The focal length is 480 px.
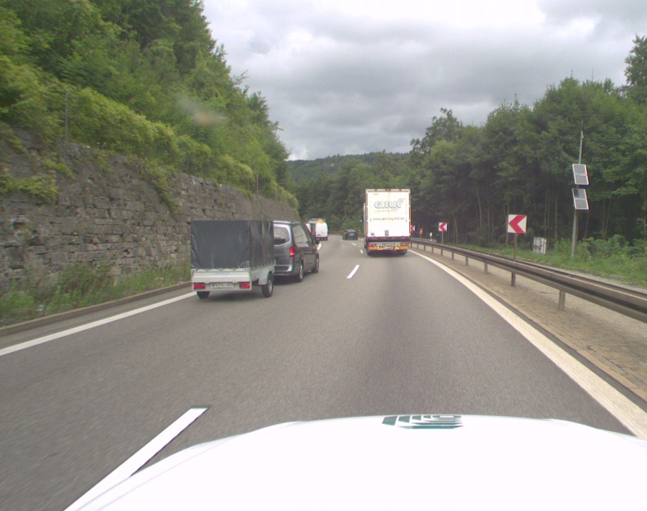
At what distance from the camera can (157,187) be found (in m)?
17.1

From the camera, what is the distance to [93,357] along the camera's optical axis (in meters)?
6.96

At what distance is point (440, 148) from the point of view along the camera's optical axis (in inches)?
2516

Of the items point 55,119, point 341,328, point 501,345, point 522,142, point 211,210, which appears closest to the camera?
point 501,345

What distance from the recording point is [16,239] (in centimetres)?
1095

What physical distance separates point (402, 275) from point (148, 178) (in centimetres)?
887

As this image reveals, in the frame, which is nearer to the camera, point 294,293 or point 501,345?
point 501,345

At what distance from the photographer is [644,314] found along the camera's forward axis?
545 cm

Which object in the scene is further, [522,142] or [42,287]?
[522,142]

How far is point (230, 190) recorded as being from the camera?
25.2 meters

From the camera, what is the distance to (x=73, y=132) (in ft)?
46.4

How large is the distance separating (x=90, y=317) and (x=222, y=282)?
99.5 inches

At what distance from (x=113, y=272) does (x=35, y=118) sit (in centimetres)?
380

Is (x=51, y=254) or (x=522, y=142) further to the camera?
(x=522, y=142)

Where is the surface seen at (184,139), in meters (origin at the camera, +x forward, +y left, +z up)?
(21.05, 5.42, 4.73)

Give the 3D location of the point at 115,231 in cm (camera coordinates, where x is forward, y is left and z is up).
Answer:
(1434, 536, 69)

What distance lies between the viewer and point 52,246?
11.9m

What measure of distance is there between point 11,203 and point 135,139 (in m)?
6.41

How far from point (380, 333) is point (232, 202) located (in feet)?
62.4

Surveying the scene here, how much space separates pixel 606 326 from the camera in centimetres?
740

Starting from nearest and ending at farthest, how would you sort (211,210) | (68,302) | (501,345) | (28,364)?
(501,345) → (28,364) → (68,302) → (211,210)

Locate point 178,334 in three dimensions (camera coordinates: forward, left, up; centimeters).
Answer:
(1029, 269, -151)

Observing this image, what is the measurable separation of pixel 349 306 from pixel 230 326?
8.83 feet
